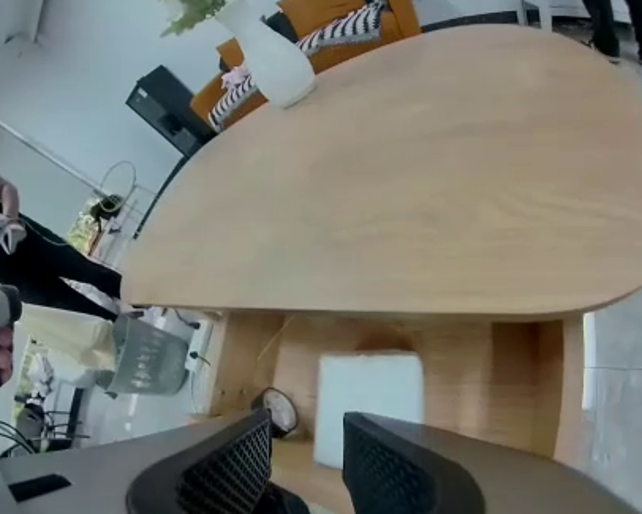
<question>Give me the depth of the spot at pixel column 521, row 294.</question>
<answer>Around 10.4 centimeters.</answer>
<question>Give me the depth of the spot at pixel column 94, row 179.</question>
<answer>Around 204.0 centimeters.</answer>
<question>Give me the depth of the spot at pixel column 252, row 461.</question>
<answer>Around 6.9 centimeters.</answer>
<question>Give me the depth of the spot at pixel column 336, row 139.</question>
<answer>Around 26.3 centimeters.</answer>
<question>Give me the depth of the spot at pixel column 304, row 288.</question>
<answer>Around 17.8 centimeters.</answer>
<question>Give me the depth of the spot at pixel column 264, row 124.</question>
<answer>Around 42.7 centimeters.</answer>
